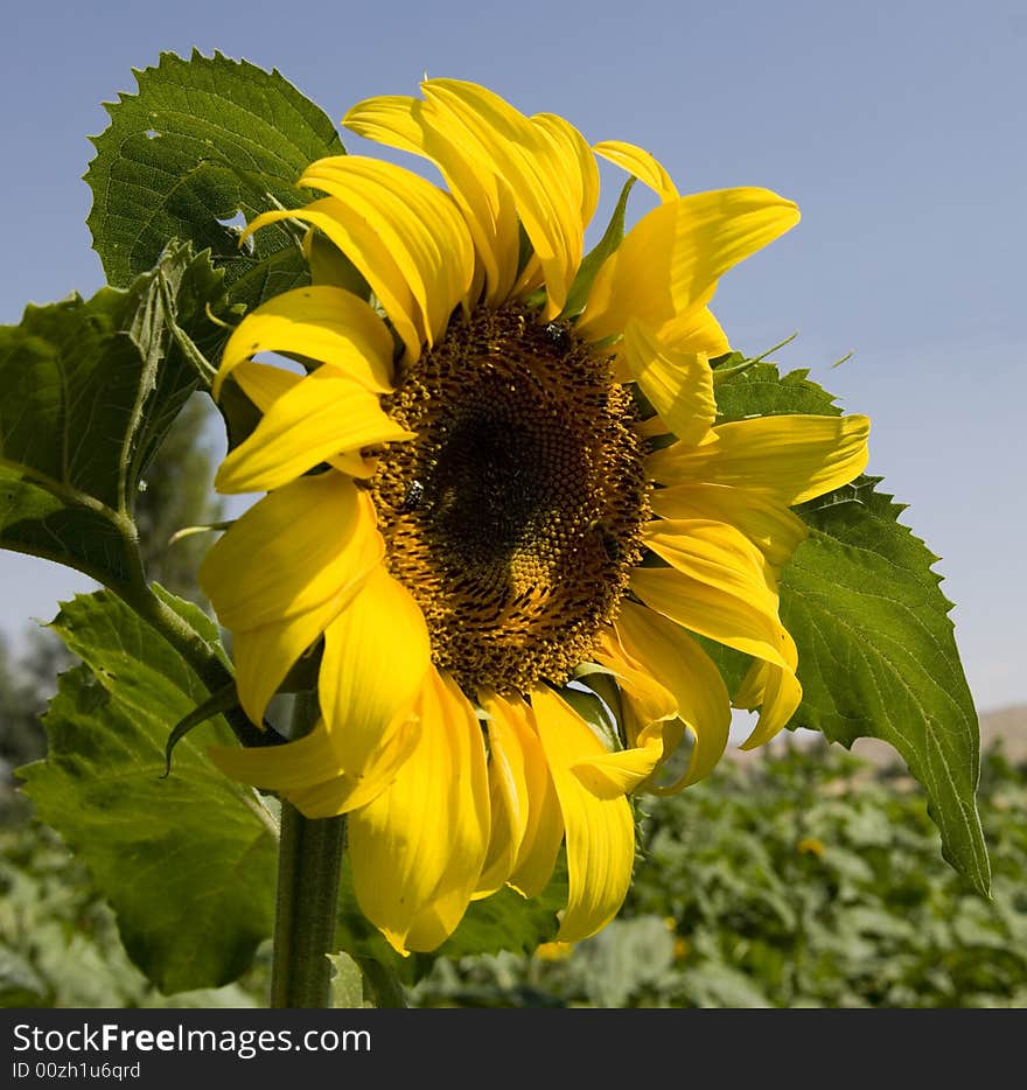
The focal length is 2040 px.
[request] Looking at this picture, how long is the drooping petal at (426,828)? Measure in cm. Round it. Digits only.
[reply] 8
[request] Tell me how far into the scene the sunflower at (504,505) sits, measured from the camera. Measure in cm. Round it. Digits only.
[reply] 66
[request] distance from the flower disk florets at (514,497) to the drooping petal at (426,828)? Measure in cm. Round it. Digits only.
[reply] 13
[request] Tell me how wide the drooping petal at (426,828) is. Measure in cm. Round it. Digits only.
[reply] 4
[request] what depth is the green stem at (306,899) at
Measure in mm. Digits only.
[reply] 632
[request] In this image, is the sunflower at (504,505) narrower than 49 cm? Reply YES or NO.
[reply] YES
